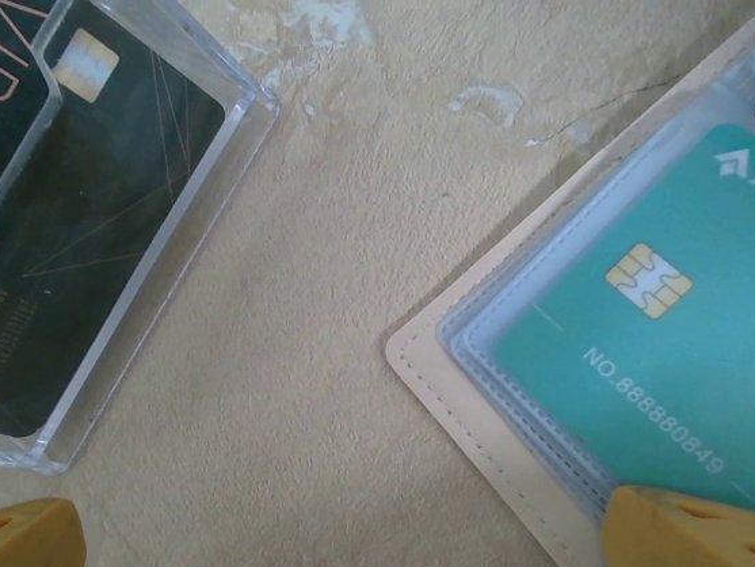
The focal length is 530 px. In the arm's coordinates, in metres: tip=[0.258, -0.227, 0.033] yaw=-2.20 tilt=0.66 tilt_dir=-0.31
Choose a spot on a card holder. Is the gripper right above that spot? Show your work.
Card holder: at (454, 407)
Going straight down, the gripper lands at: (357, 498)
Error right in the image ≈ 0.019 m
Error up in the image ≈ 0.019 m
Image right, in the arm's axes = (cos(yaw), sin(yaw)) = (cos(-2.20), sin(-2.20)) = (-0.589, -0.808)
Image up, in the arm's axes = (-sin(yaw), cos(yaw)) = (0.808, -0.589)
Move = error right × image right + error up × image up = 0.019 × (-0.589, -0.808) + 0.019 × (0.808, -0.589) = (0.004, -0.027) m
New position = tip + move = (0.258, -0.227) + (0.004, -0.027) = (0.262, -0.254) m
Length of the move = √(0.004² + (-0.027)²) = 0.027 m
Lined up (within 0.02 m)? 0.027 ≥ 0.02, so no
